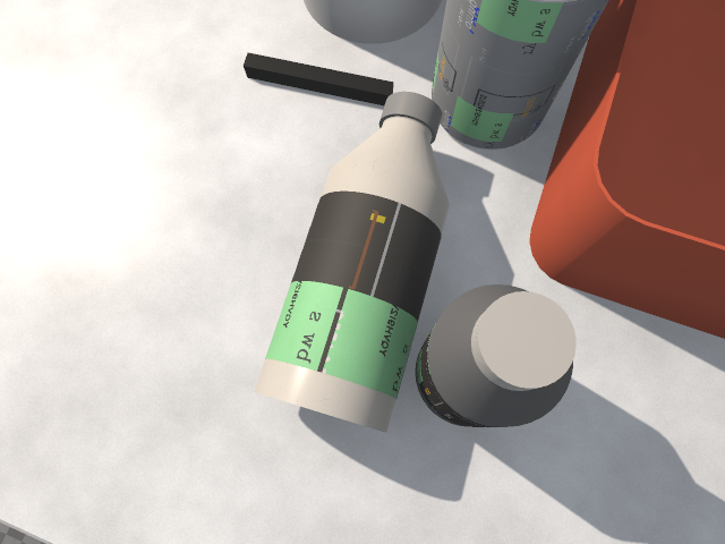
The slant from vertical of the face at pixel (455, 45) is 0°.
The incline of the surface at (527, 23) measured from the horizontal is 90°.
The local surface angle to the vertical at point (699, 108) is 90°.
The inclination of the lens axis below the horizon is 75°.
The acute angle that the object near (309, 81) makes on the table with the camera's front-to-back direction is 72°.
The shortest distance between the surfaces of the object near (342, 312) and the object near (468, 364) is 0.005 meters.
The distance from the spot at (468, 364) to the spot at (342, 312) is 0.063 meters.
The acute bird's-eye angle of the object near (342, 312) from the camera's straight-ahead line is 21°.
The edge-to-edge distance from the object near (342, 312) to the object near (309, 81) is 0.020 meters.
